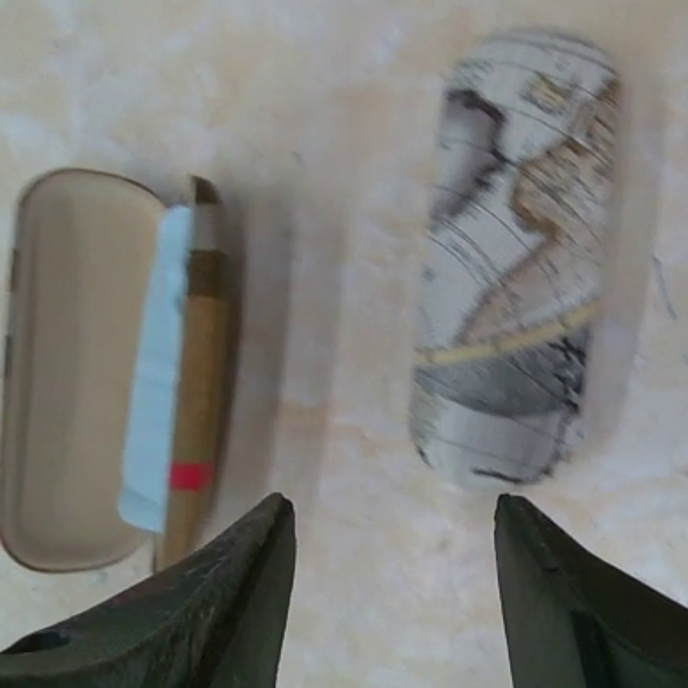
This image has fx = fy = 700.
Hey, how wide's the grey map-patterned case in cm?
5.9 centimeters
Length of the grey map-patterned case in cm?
15.3 centimeters
